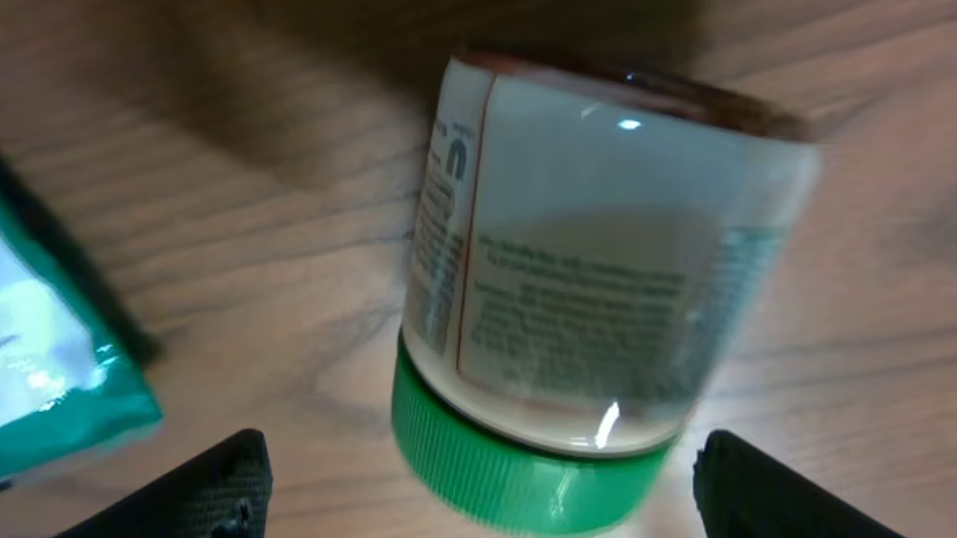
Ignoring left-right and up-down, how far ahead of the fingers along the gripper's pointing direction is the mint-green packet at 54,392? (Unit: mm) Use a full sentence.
The forward offset of the mint-green packet at 54,392 from the gripper's fingertips along the approach axis is 52 millimeters.
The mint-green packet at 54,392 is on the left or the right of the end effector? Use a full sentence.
With respect to the fingers, the mint-green packet at 54,392 is located on the left.
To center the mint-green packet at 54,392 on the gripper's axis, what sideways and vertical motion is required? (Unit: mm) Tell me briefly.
It's 126 millimeters left and 28 millimeters down.
